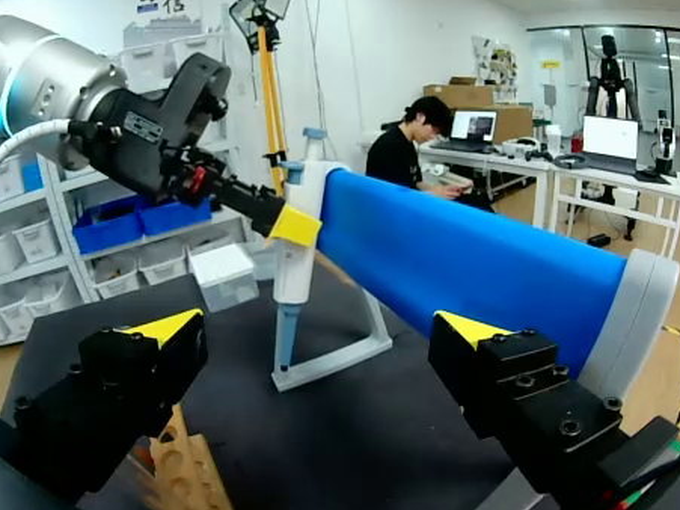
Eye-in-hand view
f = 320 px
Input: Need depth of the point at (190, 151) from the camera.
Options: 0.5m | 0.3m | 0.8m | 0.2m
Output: 0.2m
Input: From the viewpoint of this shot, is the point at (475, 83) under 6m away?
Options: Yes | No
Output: Yes
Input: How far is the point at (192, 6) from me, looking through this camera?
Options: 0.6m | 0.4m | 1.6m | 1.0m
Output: 1.6m
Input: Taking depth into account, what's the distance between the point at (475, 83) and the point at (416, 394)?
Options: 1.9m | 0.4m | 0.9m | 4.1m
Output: 4.1m
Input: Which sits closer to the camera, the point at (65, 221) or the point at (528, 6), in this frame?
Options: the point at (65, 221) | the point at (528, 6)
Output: the point at (65, 221)
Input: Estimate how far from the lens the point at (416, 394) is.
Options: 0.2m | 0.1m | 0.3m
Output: 0.3m
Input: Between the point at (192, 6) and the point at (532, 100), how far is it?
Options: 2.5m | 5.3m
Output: 5.3m
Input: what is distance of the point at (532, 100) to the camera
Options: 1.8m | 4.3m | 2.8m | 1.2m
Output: 4.3m
